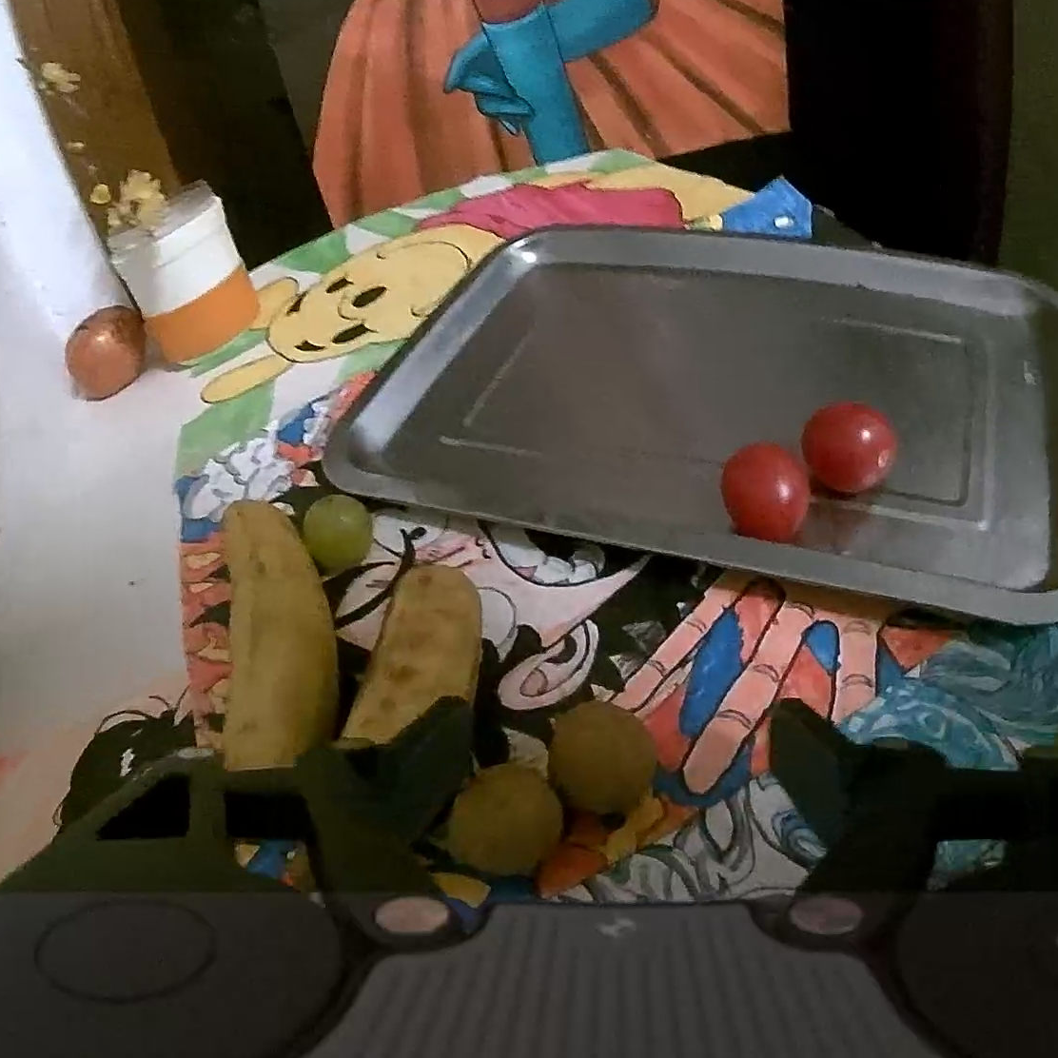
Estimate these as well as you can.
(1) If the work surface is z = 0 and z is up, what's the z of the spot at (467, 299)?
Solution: It's 0.7 in up.
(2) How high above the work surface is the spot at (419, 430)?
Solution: Its height is 0.0 in.
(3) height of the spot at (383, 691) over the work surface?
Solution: Its height is 1.2 in.
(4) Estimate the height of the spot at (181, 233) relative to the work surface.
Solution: Its height is 3.3 in.
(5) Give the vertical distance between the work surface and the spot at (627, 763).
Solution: Its height is 0.6 in.
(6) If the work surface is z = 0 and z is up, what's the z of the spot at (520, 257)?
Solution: It's 0.7 in up.
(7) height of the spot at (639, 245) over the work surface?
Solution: Its height is 0.7 in.
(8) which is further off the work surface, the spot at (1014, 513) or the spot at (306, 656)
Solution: It's the spot at (306, 656).
